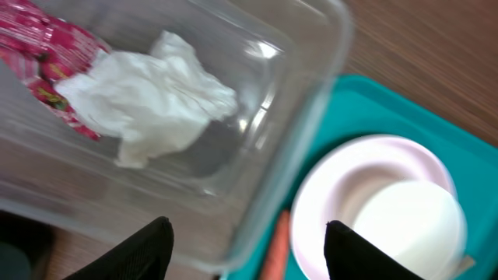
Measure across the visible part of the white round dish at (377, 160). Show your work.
Actual span ≈ 17.0 cm
Edge pixels: (291, 239), (428, 151)
Span in pixels = √((428 − 291)² + (239 − 151)²) = 163 px
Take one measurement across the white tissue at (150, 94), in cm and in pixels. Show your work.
Actual span ≈ 9.6 cm
Edge pixels: (98, 132), (197, 61)
Span in pixels = √((197 − 98)² + (132 − 61)²) = 122 px
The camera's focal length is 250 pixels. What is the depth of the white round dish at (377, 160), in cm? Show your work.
Depth = focal length × actual span / span in pixels = 250 × 17.0 / 163 = 26.1 cm
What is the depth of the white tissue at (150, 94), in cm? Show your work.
Depth = focal length × actual span / span in pixels = 250 × 9.6 / 122 = 19.7 cm
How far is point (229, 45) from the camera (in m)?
0.239
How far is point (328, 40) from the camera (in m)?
0.252
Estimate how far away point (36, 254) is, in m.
0.237
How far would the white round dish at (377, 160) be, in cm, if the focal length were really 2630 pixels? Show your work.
Depth = focal length × actual span / span in pixels = 2630 × 17.0 / 163 = 274.3 cm
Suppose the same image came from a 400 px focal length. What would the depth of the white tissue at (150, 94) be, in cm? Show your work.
Depth = focal length × actual span / span in pixels = 400 × 9.6 / 122 = 31.5 cm
